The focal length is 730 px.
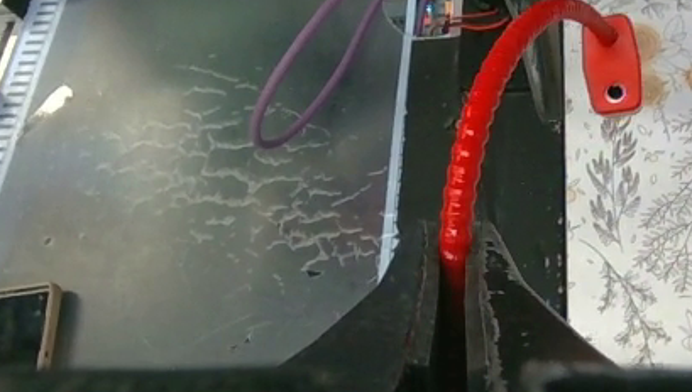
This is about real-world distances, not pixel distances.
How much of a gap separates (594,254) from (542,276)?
39mm

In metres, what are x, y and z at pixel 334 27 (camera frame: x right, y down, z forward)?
(-0.009, -0.143, 0.622)

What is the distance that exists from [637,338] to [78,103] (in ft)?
1.64

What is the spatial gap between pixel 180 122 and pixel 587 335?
0.37 m

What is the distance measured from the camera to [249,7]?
2.160 ft

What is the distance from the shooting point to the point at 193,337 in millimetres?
554

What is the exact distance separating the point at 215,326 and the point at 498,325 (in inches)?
18.99

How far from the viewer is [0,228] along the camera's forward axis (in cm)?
64.4

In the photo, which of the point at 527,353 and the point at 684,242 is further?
the point at 684,242

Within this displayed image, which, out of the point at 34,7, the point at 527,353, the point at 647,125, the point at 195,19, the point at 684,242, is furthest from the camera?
the point at 34,7

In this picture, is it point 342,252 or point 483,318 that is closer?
point 483,318

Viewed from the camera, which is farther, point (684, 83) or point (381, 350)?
point (684, 83)

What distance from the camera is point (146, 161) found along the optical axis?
626 millimetres

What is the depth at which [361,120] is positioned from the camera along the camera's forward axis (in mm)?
581

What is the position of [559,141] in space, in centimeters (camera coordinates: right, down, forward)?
(15.8, -4.0, 52.6)

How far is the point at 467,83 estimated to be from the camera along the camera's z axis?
22.15 inches

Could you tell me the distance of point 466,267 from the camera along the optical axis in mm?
114

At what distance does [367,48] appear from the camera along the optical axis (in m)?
0.60

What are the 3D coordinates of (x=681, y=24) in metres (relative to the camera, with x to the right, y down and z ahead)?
(0.260, -0.133, 0.530)

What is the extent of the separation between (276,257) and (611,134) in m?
0.26

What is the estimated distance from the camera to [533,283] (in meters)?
0.49

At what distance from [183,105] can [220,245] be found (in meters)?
0.14

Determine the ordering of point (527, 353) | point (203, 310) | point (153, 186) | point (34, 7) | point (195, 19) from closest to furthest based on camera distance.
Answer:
point (527, 353) < point (203, 310) < point (153, 186) < point (195, 19) < point (34, 7)
